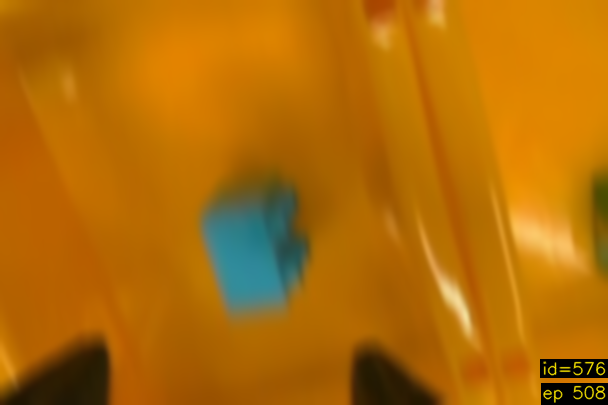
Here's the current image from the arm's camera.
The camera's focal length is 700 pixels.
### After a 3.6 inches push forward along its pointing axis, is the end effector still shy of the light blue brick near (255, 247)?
nope

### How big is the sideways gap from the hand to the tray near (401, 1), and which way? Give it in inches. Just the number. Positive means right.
+1.4

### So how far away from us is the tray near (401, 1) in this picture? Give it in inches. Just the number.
5.5

